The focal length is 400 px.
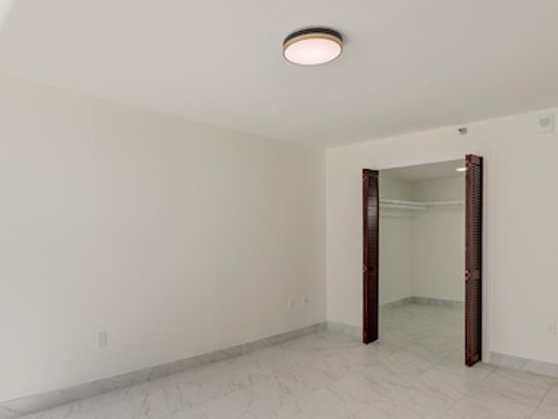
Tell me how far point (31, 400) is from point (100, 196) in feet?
5.45

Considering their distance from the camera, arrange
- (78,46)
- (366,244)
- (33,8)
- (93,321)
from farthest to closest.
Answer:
(366,244), (93,321), (78,46), (33,8)

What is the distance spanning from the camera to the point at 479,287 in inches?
161

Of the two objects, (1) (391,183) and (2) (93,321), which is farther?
(1) (391,183)

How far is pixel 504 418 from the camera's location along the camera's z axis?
2827 millimetres

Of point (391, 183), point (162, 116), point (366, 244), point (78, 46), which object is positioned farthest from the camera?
point (391, 183)

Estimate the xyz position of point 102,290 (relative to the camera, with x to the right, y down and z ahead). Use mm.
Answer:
(-1500, 690, 3235)

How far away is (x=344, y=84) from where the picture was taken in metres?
3.15

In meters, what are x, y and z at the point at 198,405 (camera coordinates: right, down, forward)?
(-0.64, 1.54, 2.97)

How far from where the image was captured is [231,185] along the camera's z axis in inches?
170

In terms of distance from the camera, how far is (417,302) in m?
7.43

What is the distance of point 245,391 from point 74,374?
4.61 feet

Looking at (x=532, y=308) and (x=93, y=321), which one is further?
(x=532, y=308)

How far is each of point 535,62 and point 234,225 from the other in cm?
285

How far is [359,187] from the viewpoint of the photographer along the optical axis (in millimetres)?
5202

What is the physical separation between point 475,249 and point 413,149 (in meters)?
1.35

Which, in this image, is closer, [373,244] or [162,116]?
[162,116]

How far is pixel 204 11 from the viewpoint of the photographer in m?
2.11

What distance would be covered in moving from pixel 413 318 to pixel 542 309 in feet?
8.23

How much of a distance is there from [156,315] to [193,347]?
55cm

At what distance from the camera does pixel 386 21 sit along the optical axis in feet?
7.45

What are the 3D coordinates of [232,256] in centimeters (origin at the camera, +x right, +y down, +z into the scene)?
(-51, 53, 428)

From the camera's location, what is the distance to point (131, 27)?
225 centimetres
